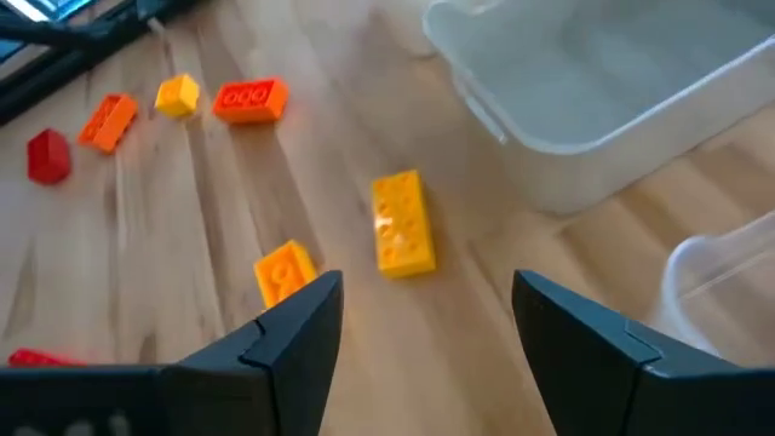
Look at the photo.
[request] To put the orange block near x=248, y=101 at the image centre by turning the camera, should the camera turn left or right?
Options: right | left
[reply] left
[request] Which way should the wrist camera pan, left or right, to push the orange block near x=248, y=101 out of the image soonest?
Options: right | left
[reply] right
